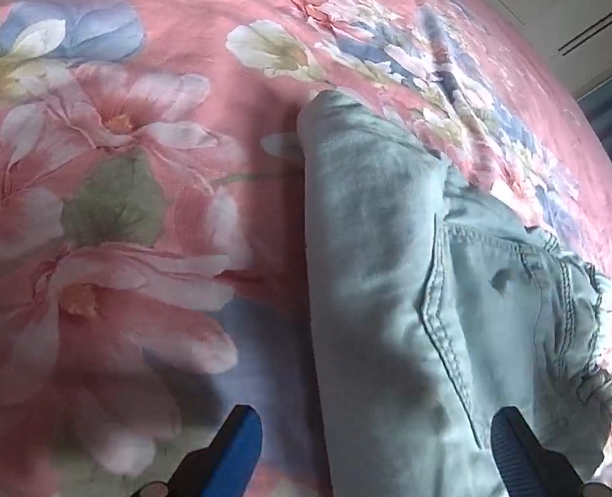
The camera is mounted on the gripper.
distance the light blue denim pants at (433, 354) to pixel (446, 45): 43.3 centimetres
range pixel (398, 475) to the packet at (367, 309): No packet in view
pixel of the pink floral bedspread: (52, 223)
